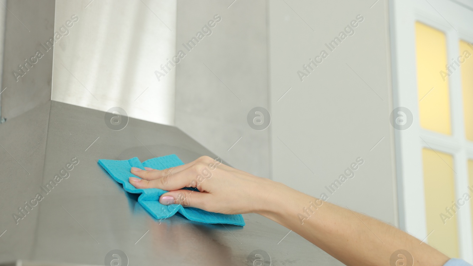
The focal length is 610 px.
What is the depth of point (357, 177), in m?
1.11
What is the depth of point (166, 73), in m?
0.96
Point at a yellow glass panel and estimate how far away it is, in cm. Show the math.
Position in the image: (432, 79)
Edges: (427, 25), (437, 132)
Size in pixels = sqrt((437 - 427)**2 + (132 - 25)**2) = 107 px
True size ~ 19.9 cm
Distance = focal length * true size / size in pixels = 610 * 19.9 / 107 = 113.4 cm
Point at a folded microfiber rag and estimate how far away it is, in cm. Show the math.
Position in the image: (155, 194)
Edges: (99, 160), (243, 225)
Size in pixels = sqrt((243 - 99)**2 + (225 - 160)**2) = 158 px
True size ~ 18.6 cm
Distance = focal length * true size / size in pixels = 610 * 18.6 / 158 = 71.8 cm
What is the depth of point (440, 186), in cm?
109.7
